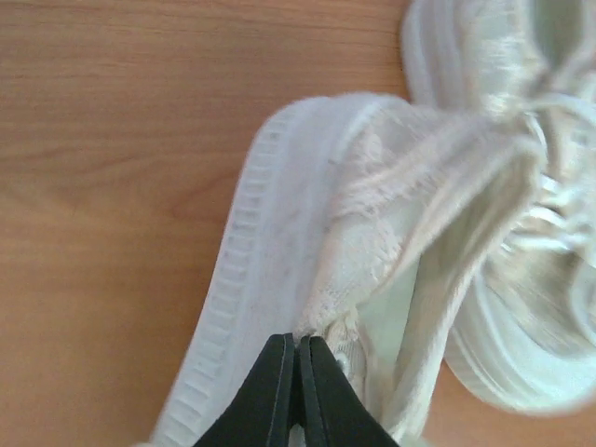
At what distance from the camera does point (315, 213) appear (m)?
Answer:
about 0.11 metres
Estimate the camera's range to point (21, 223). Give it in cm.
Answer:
about 18 centimetres
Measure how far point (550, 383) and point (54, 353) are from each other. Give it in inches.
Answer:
about 9 inches
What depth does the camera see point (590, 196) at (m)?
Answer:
about 0.18 metres
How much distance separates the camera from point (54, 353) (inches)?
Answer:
about 7 inches
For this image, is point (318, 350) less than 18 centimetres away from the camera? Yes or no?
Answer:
yes
